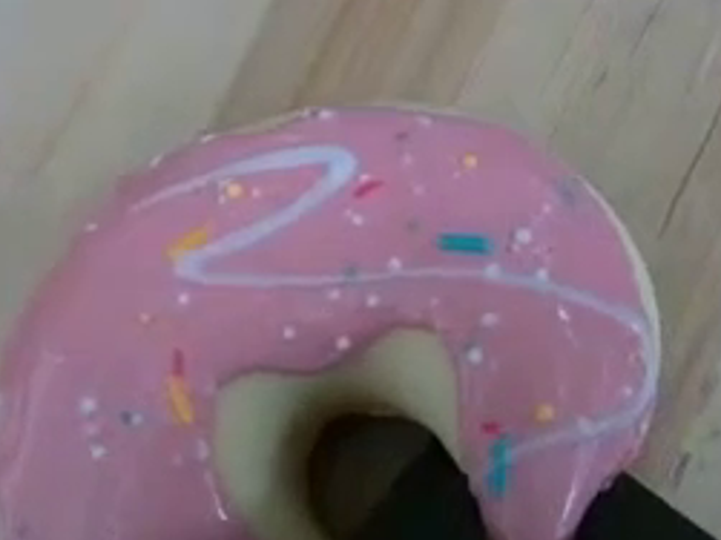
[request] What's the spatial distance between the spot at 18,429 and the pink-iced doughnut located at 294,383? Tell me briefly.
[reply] Roughly 2.6 cm.
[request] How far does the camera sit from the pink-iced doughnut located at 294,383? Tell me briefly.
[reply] Depth: 9.0 cm.
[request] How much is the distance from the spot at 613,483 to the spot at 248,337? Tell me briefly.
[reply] 3.6 cm
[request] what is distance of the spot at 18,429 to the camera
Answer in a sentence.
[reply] It's about 9.0 cm away.
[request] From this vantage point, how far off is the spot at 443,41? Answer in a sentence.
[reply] That's 12.5 cm.
